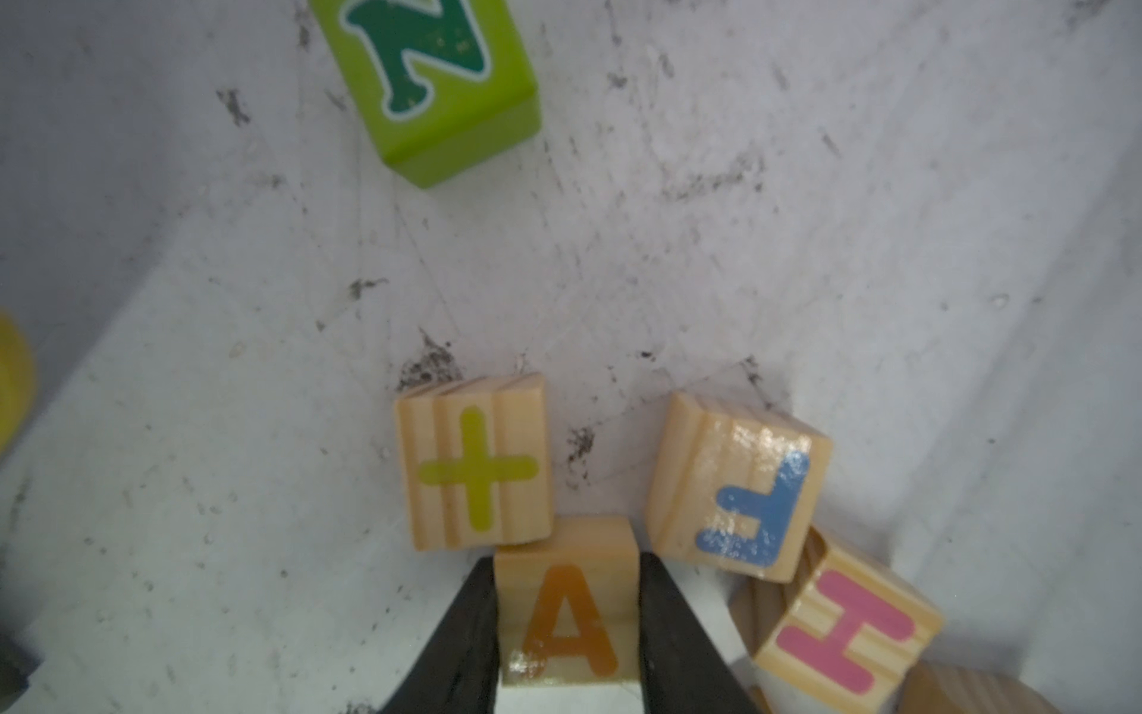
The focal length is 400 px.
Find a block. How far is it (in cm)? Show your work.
Position in the image: (434, 65)
Edges: (354, 100), (514, 26)
Size in the image = √((514 - 354)² + (100 - 26)²) = 176 px
Real size ≈ 2.9 cm
Distance from the camera = focal length · real size / size in the image = 400 · 2.9 / 176 = 6.6 cm
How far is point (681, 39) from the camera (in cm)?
8.3
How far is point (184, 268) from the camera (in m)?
0.09
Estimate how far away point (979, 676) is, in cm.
9.9
